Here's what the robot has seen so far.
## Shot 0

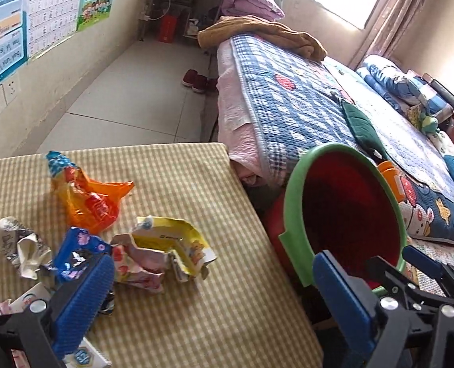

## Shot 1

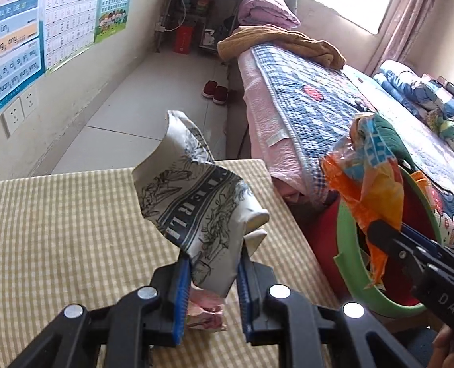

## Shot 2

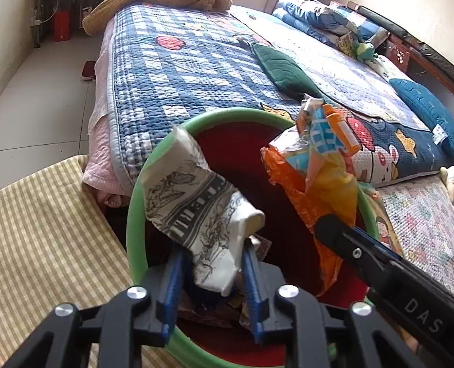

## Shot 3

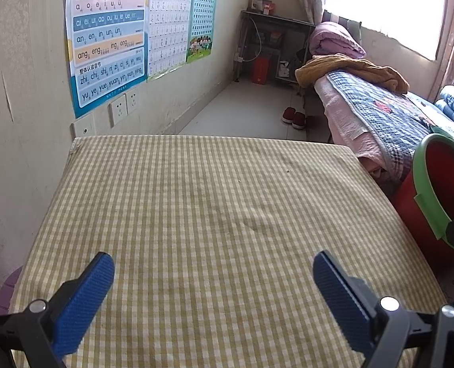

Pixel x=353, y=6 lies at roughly 183.8 cm from the camera.
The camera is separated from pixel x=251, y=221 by 30.3 cm.
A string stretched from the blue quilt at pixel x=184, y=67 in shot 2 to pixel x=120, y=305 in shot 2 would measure 49.8 cm.
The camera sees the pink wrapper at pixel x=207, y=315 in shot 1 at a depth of 21.6 cm.
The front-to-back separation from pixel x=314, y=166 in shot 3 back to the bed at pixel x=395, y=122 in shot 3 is 20.3 cm.
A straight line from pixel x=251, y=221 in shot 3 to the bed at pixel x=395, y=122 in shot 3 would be 64.7 cm long.
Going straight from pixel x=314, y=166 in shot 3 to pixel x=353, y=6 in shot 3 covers 263.1 cm.
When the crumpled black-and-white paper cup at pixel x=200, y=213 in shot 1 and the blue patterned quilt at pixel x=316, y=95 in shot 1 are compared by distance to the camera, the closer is the crumpled black-and-white paper cup.
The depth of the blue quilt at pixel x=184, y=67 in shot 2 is 47.0 cm.
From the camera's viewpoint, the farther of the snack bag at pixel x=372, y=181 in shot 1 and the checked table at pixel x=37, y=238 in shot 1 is the checked table.
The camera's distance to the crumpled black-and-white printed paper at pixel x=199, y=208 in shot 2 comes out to 11.4 cm.
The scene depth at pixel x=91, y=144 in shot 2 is 32.7 cm.
